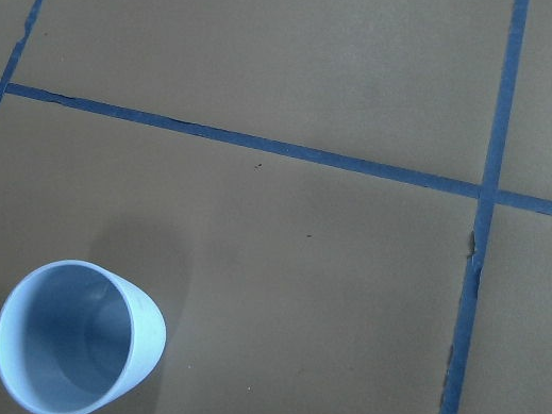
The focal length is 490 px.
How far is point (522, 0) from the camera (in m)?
0.37
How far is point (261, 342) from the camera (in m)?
0.34
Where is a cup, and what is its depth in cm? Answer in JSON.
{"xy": [80, 335], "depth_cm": 33.9}
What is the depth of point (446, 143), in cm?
35.1
